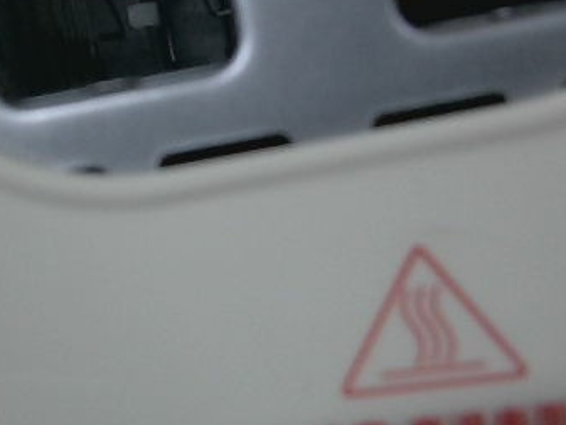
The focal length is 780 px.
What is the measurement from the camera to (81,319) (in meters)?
0.07

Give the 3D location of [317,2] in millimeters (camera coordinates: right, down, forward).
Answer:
(3, -18, 67)

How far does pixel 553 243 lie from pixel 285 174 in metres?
0.02

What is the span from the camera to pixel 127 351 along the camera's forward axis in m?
0.07

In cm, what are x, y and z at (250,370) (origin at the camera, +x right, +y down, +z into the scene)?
(-0.3, 1.4, 7.1)

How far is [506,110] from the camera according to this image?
0.07 meters

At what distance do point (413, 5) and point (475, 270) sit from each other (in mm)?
32

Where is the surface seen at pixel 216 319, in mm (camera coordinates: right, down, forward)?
(-6, 10, 71)

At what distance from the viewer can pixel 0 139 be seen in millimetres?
73

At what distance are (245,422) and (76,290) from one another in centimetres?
2.0

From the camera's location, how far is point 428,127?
0.227 feet

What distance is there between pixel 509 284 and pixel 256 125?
0.03 meters

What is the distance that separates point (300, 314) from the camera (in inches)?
2.74

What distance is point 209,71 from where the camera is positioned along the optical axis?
0.239 feet

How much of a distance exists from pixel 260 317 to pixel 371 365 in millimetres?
11

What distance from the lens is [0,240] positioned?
2.90 inches

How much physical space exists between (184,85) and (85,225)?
1.7 cm

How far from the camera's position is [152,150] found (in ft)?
0.24
